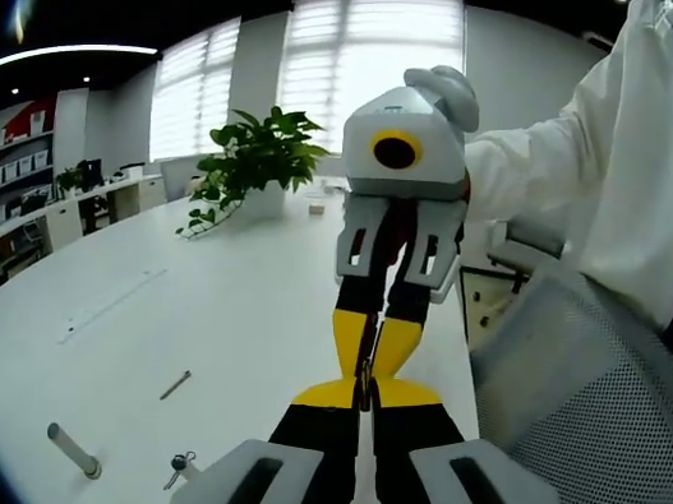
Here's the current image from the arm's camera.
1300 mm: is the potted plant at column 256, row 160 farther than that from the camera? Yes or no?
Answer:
no
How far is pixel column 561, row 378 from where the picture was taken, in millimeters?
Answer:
172 mm
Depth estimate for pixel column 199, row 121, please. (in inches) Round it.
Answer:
108 in
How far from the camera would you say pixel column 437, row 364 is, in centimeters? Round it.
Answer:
29 cm
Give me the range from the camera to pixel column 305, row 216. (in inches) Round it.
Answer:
35 in
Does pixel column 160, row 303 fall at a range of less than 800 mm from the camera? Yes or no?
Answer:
yes
